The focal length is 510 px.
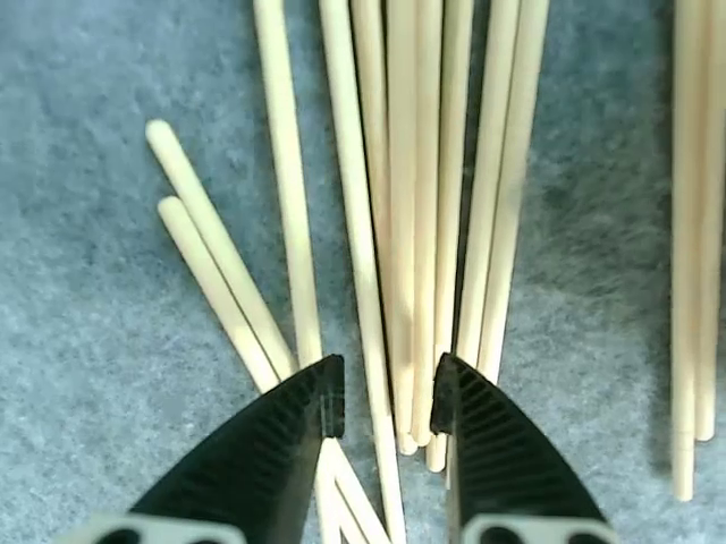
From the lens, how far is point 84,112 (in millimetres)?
117

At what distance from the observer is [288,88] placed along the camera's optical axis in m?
0.112

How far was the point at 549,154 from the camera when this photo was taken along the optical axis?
0.120 meters

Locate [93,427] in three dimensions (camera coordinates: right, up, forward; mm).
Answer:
(-82, -45, 149)

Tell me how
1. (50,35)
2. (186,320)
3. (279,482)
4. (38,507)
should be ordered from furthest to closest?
(38,507), (186,320), (50,35), (279,482)

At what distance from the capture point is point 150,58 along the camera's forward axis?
0.113 m

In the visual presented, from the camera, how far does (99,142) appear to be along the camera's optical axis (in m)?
0.119

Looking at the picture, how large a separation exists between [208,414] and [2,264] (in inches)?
2.59

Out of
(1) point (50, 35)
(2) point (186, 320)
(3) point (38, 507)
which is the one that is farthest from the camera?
(3) point (38, 507)

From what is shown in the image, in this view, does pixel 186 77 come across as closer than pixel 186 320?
Yes

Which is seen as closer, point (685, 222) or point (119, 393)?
point (685, 222)

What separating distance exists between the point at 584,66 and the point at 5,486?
202 millimetres

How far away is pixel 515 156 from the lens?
4.53 inches

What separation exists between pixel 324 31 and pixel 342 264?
54mm

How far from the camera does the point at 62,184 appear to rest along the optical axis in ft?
0.404

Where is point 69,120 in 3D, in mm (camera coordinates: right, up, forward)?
(-70, 35, 117)

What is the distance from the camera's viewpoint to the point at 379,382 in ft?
0.460

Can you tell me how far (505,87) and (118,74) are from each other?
0.085m

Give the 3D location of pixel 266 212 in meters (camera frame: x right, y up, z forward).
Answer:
(-0.027, 0.015, 0.126)

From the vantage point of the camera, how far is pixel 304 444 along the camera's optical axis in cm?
9.9

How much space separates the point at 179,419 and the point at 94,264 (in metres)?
0.050

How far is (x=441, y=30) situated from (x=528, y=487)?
91mm

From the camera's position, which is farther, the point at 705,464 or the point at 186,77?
the point at 705,464
